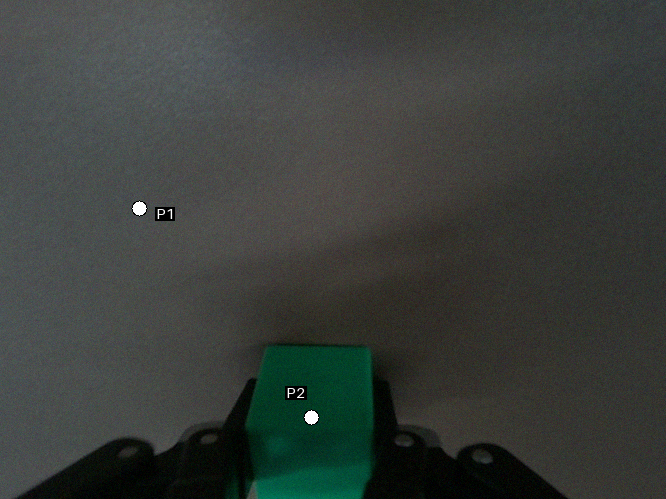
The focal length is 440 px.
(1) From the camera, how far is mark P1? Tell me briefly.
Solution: 5.0 in or so.
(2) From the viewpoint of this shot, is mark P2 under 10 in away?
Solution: Yes
